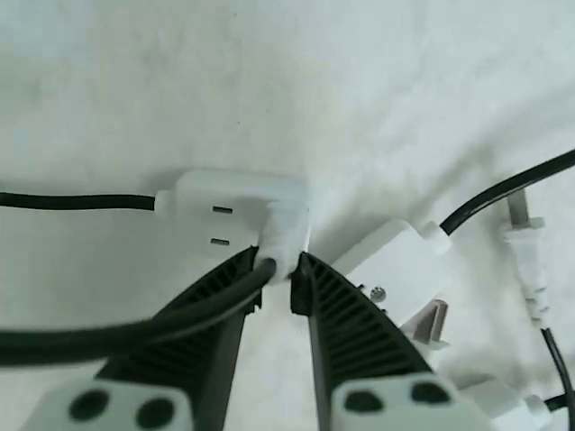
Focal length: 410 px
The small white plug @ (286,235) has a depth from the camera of 136 millimeters.
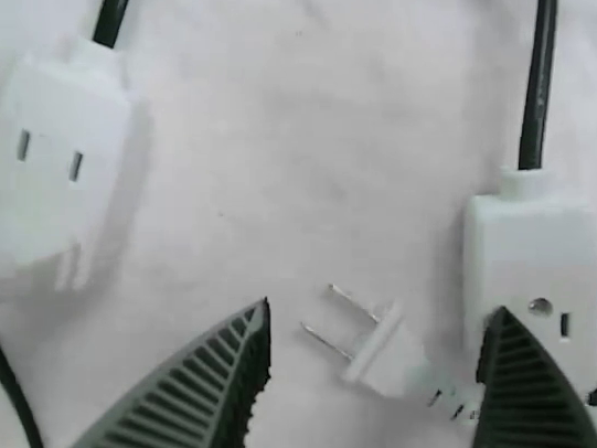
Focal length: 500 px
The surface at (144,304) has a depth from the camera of 144 millimeters.
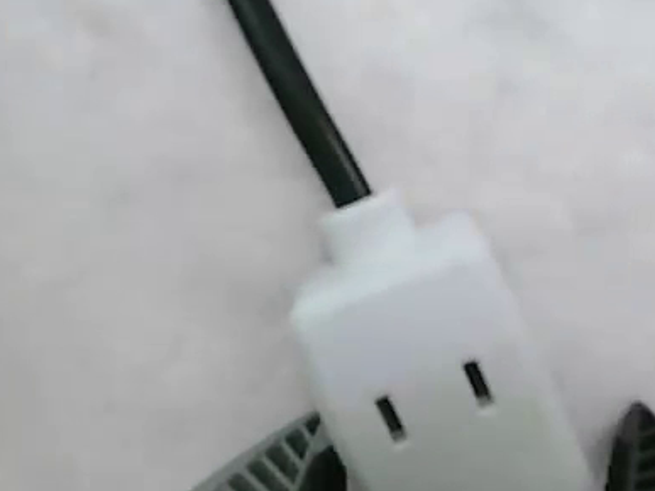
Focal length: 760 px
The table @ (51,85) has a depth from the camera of 117 millimeters.
